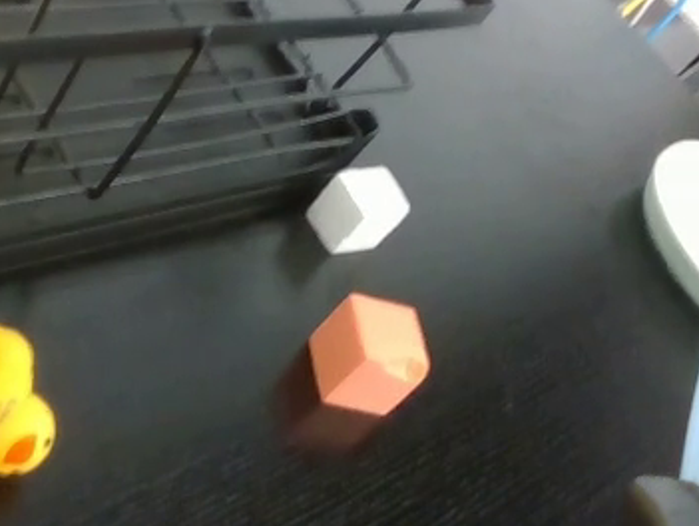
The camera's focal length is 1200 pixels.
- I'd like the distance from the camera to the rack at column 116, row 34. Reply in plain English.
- In camera coordinates, the rack at column 116, row 34 has a depth of 15.8 inches.
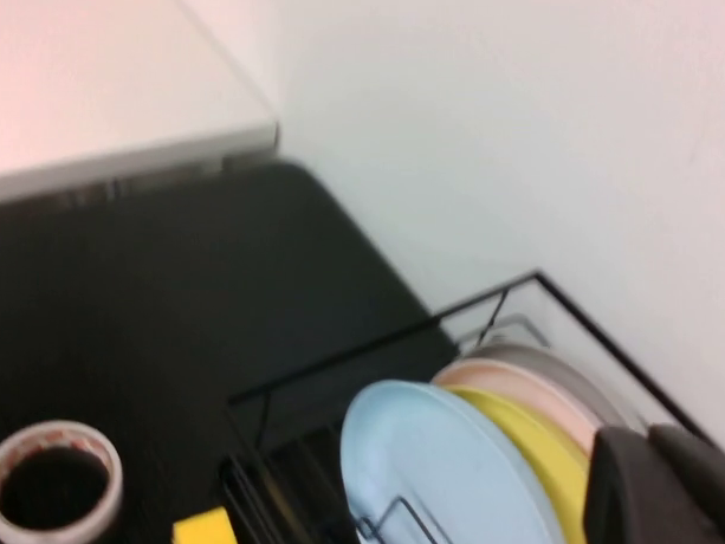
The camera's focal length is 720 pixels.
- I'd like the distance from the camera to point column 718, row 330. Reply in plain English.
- In camera coordinates, point column 718, row 330 has a depth of 18.6 inches.
